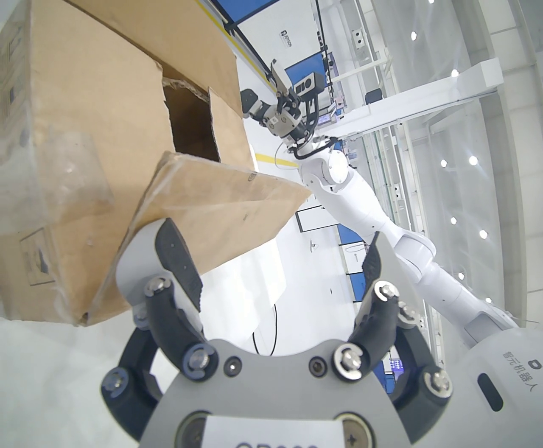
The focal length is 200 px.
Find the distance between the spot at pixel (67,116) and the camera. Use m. 0.12 m
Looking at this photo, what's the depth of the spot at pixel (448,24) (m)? 3.77 m
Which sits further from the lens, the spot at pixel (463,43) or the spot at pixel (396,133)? the spot at pixel (396,133)
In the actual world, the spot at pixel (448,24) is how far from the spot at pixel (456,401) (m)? 6.73 m
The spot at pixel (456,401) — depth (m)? 0.31 m
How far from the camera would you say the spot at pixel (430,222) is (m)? 5.45 m
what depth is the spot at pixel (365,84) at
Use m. 5.35 m
